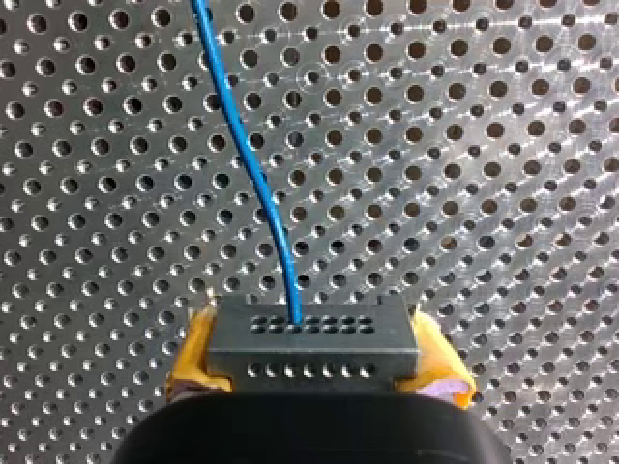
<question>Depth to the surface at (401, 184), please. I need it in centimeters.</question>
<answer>30.7 cm</answer>
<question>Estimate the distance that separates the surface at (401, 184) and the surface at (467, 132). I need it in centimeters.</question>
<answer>4.2 cm</answer>
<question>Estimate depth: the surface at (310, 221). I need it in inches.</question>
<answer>12.4 in</answer>
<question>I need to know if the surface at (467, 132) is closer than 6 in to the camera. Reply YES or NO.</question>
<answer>NO</answer>
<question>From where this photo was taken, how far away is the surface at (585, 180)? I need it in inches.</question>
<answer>12.0 in</answer>
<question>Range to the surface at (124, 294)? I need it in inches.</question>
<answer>13.0 in</answer>
